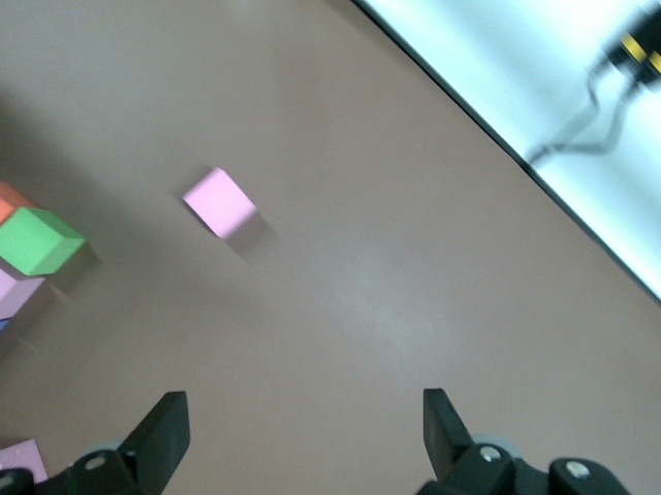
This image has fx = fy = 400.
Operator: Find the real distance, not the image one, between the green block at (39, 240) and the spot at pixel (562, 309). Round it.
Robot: I get 0.74 m.
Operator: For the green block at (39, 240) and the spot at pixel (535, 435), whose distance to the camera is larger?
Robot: The spot at pixel (535, 435) is the farther one.
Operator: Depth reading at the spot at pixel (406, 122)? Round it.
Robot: Approximately 0.60 m.
